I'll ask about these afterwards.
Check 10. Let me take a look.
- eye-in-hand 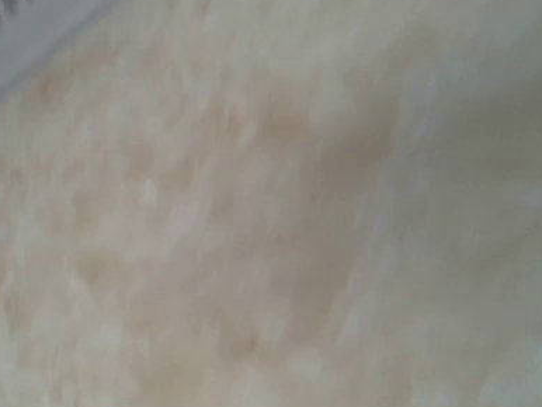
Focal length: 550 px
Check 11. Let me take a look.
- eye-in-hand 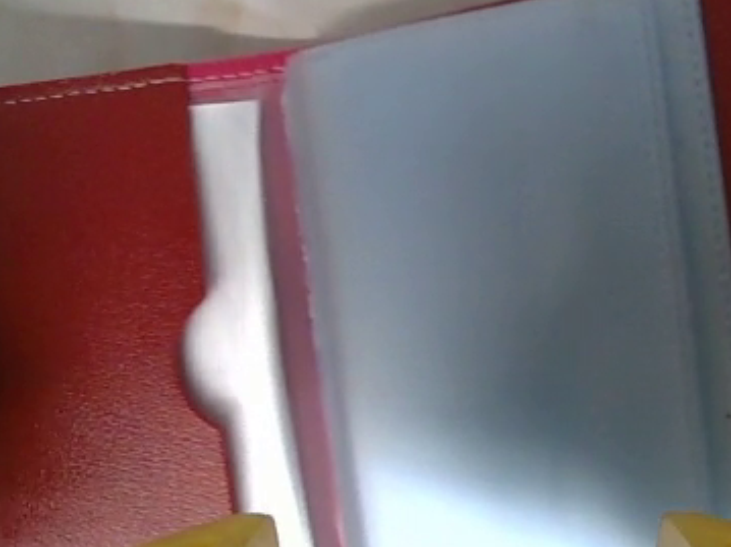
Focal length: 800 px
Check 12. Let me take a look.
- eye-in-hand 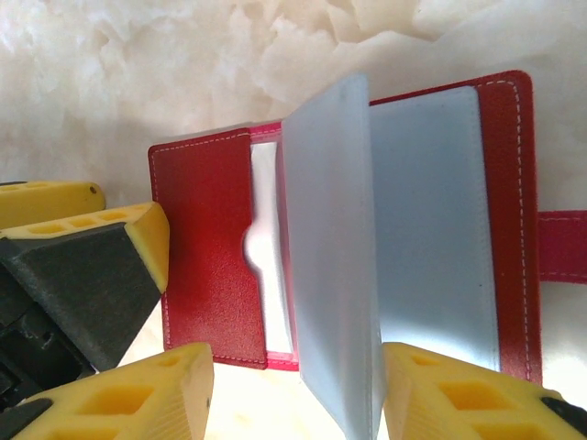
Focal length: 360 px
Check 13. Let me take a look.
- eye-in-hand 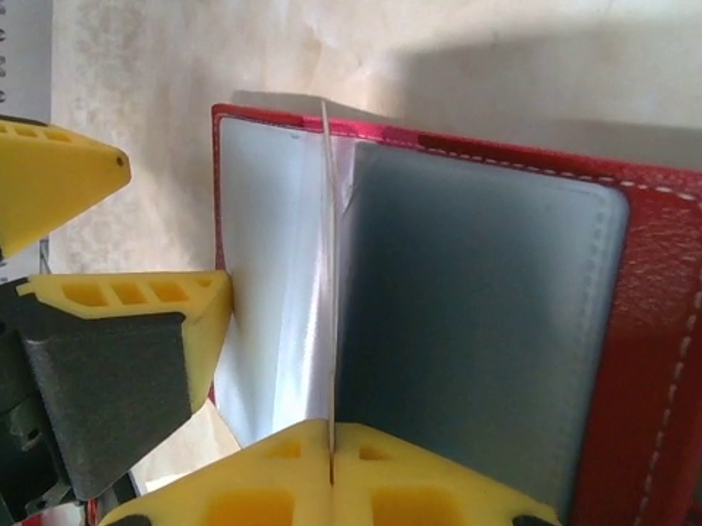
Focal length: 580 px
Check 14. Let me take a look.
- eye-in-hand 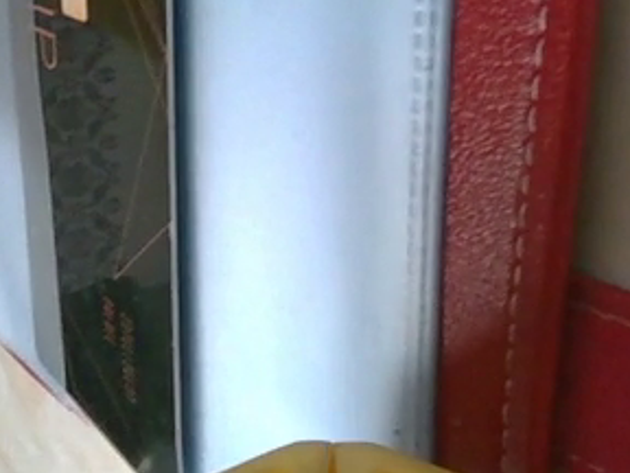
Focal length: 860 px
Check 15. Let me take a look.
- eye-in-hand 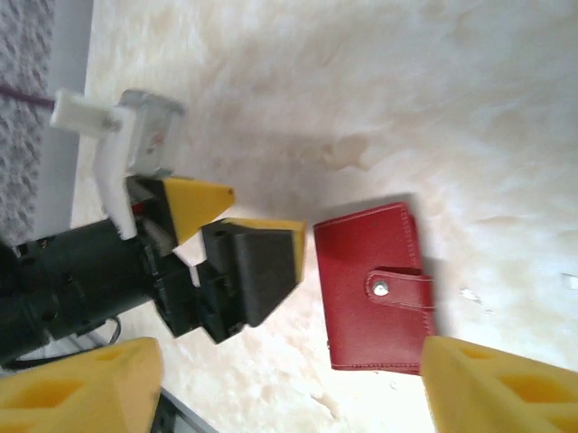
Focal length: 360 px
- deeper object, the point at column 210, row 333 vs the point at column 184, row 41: The point at column 184, row 41.
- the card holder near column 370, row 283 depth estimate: 23.2 cm.
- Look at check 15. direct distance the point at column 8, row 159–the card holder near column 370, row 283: 62.8 cm.
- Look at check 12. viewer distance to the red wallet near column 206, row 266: 16.7 cm.
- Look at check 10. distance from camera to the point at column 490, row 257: 24.2 cm.
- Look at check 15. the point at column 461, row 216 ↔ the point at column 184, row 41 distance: 35.9 cm.
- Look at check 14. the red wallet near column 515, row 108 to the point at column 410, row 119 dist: 1.2 cm.
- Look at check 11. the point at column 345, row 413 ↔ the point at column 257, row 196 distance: 4.0 cm.
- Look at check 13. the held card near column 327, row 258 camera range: 12.9 cm.
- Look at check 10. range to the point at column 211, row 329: 30.2 cm.
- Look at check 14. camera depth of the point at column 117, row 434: 14.6 cm.
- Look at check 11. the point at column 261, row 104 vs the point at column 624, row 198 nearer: The point at column 624, row 198.
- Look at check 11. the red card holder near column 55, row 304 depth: 14.7 cm.
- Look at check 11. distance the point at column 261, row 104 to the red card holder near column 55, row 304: 5.0 cm.
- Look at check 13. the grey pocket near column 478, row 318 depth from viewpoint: 9.3 cm.
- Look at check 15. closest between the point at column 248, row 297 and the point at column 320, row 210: The point at column 248, row 297.
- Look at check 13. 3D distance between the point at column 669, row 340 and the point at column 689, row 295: 0.6 cm.
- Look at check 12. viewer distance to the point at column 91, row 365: 13.3 cm.
